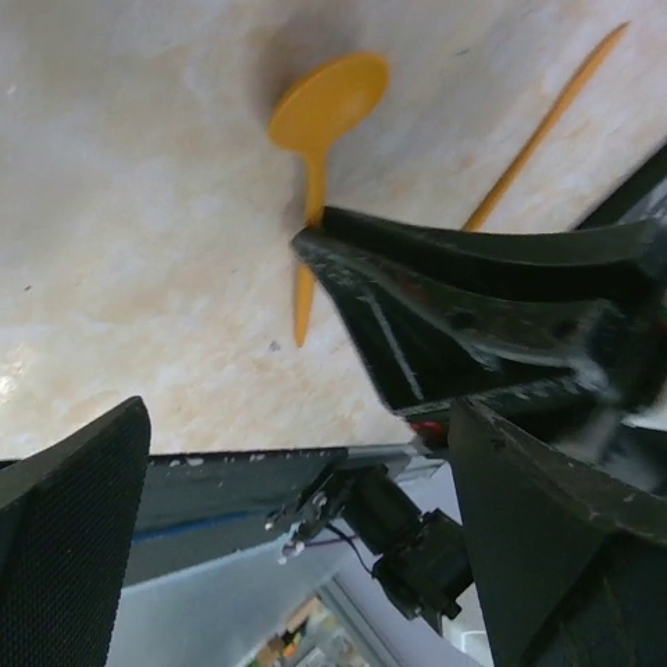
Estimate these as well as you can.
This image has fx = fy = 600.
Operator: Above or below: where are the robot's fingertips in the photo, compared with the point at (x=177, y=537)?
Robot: above
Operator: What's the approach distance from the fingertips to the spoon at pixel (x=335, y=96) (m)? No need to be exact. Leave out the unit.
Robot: 0.10
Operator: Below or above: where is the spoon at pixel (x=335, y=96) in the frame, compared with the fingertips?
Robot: above
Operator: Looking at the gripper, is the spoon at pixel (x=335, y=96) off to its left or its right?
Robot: right
